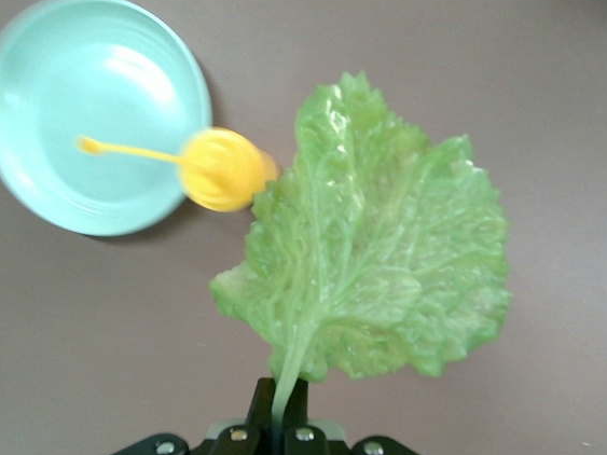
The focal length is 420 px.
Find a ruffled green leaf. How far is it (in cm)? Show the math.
Location: (380, 236)
Edge pixels: (232, 317), (483, 169)
Apparent size = √((483 - 232)² + (317 - 169)²) = 291 px
Real size ≈ 10.2 cm
Distance = focal length × real size / apparent size = 420 × 10.2 / 291 = 14.7 cm
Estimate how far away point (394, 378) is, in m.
0.39
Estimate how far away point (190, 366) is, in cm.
40.2
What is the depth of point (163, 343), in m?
0.40
